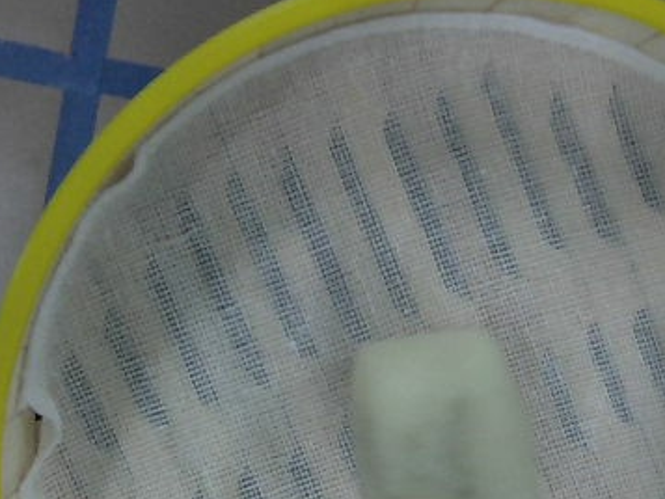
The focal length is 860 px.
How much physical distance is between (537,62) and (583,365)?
0.079 metres

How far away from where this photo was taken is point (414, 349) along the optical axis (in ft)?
0.718

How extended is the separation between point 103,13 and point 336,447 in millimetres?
134

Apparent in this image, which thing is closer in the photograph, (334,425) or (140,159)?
(140,159)

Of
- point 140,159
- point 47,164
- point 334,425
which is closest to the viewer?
point 140,159

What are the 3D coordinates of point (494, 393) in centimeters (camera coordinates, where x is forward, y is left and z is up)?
(21.9, -4.1, -3.7)

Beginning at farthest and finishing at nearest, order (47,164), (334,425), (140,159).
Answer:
1. (47,164)
2. (334,425)
3. (140,159)

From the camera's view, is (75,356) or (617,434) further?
(617,434)

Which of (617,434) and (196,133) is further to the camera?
(617,434)

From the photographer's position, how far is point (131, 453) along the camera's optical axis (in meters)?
0.211

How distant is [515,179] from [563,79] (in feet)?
0.088

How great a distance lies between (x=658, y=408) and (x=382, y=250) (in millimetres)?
85

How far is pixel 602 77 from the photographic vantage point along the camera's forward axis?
0.217 m

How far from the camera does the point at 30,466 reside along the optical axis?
19.6 cm

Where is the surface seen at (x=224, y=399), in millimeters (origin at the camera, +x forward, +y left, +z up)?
(217, 28, -38)

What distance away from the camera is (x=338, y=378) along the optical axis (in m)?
0.221

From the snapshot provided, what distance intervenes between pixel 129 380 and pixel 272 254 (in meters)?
0.047

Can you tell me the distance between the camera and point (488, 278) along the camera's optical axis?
0.223m

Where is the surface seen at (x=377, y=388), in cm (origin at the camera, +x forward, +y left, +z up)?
(21.8, -1.1, -3.5)

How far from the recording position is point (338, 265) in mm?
219

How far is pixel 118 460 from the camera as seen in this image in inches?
8.25

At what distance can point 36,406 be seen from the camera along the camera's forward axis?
0.643 ft

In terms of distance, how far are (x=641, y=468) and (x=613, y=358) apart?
31mm
